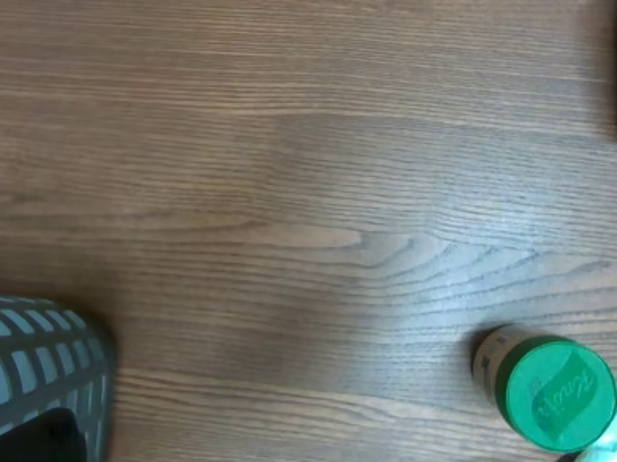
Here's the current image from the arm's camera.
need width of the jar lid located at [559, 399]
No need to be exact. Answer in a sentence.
A gripper closing on the jar lid located at [559, 399] needs an opening of about 6 cm.
